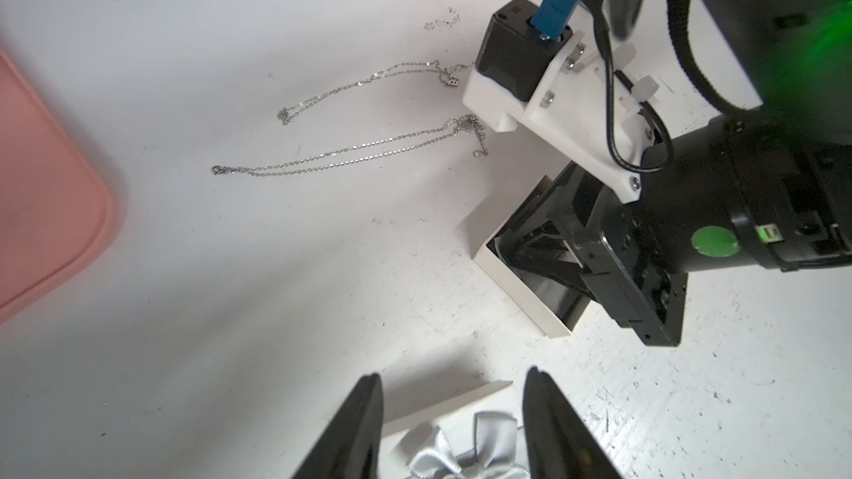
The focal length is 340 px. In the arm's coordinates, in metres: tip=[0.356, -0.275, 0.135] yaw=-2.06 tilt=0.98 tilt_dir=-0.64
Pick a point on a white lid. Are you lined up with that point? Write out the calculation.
White lid: pixel (464, 471)
Going straight down, the gripper lands at: (411, 389)
Offset right in the image ~ 0.021 m
Offset up in the image ~ -0.031 m
Image right, in the arm's axes = (cos(yaw), sin(yaw)) = (cos(-2.06), sin(-2.06)) = (-0.470, -0.883)
Image up, in the arm's axes = (-sin(yaw), cos(yaw)) = (0.883, -0.470)
Move = offset right * image right + offset up * image up = 0.021 * (-0.470, -0.883) + (-0.031) * (0.883, -0.470) = (-0.037, -0.004) m
Target = tip + move = (0.356, -0.275) + (-0.037, -0.004) = (0.319, -0.279) m
Length of the move = sqrt((-0.037)**2 + (-0.004)**2) = 0.037 m
Lined up (within 0.02 m)? 0.037 >= 0.02, so no
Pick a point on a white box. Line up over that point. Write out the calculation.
White box: pixel (521, 297)
Going straight down, the gripper lands at: (411, 389)
Offset right in the image ~ 0.069 m
Offset up in the image ~ 0.050 m
Image right, in the arm's axes = (cos(yaw), sin(yaw)) = (cos(-2.06), sin(-2.06)) = (-0.470, -0.883)
Image up, in the arm's axes = (-sin(yaw), cos(yaw)) = (0.883, -0.470)
Move = offset right * image right + offset up * image up = 0.069 * (-0.470, -0.883) + 0.050 * (0.883, -0.470) = (0.012, -0.084) m
Target = tip + move = (0.356, -0.275) + (0.012, -0.084) = (0.368, -0.359) m
Length of the move = sqrt(0.012**2 + (-0.084)**2) = 0.085 m
Lined up before the move (within 0.02 m)? 0.085 >= 0.02, so no
